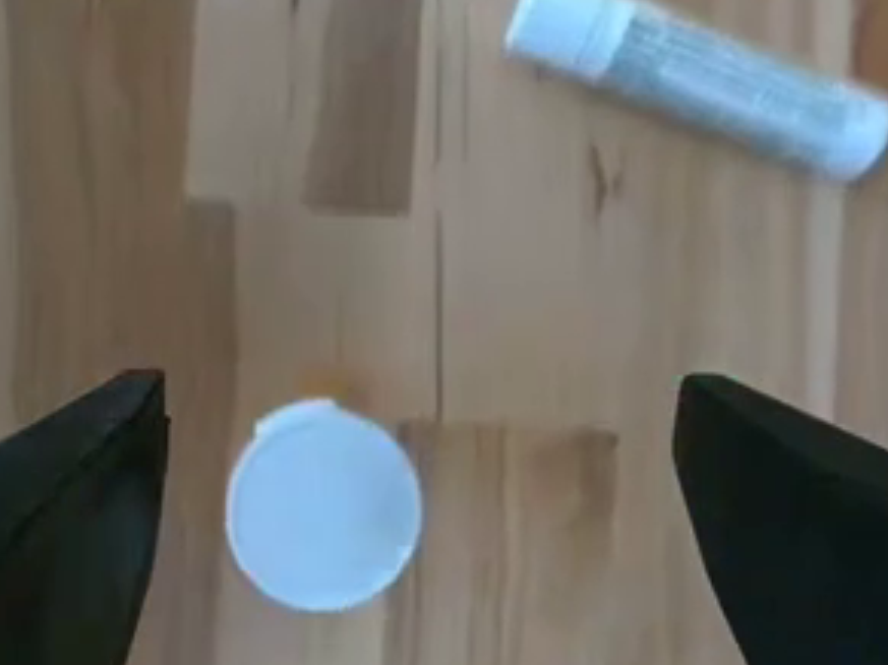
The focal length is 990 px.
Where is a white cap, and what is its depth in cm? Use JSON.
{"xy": [358, 483], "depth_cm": 13.2}
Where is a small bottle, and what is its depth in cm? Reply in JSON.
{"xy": [596, 32], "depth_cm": 18.1}
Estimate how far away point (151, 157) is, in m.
0.194
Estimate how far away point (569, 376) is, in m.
0.199
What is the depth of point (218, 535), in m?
0.194
